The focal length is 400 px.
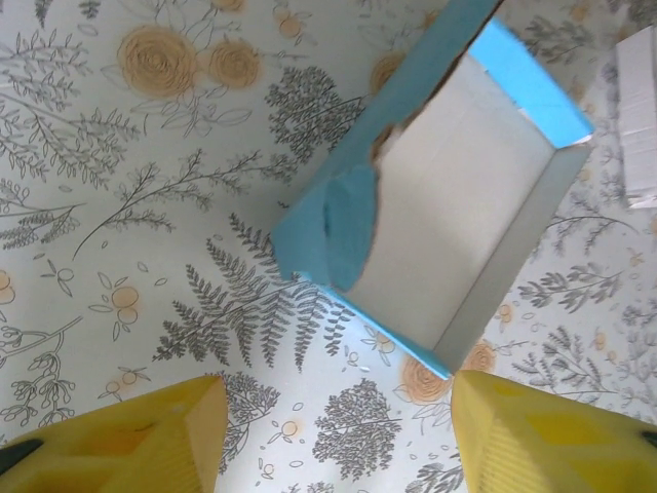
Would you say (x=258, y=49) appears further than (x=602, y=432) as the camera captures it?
Yes

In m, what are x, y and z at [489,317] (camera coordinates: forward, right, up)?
(0.256, 0.101, -0.045)

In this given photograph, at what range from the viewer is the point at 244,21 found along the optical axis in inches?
9.20

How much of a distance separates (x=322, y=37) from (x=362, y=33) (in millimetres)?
28

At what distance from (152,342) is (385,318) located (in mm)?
140

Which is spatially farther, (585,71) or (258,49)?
(585,71)

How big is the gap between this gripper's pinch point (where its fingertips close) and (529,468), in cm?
4.5

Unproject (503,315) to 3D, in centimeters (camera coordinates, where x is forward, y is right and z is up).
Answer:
(29.2, 12.6, -5.0)

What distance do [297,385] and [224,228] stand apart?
0.341 ft

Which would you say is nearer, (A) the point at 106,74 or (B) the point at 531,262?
(A) the point at 106,74

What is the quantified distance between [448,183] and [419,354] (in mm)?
118

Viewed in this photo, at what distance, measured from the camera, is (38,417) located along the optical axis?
0.200 m

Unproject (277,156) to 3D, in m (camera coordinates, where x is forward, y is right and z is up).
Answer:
(0.240, -0.033, 0.054)

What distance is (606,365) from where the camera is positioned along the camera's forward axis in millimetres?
324

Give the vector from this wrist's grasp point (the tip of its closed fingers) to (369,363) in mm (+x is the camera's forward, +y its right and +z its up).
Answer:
(164, 22, -40)

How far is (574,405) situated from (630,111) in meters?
0.345

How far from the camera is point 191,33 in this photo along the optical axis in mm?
224

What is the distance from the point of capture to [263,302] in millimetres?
236

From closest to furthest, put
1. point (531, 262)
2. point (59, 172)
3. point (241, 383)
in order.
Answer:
point (59, 172)
point (241, 383)
point (531, 262)

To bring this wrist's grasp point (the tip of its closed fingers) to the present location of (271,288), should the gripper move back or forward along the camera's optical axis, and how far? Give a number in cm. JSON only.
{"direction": "forward", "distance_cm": 14.4}

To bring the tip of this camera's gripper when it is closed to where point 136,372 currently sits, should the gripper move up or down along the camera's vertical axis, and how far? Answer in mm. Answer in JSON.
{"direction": "down", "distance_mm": 33}

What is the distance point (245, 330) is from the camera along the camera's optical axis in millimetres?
233

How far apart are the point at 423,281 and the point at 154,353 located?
171mm

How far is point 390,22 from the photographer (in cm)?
26.4

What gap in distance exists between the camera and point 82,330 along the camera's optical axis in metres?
0.206

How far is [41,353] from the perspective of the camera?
0.200 meters

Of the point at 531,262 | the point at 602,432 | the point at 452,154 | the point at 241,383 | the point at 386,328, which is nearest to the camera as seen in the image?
the point at 602,432
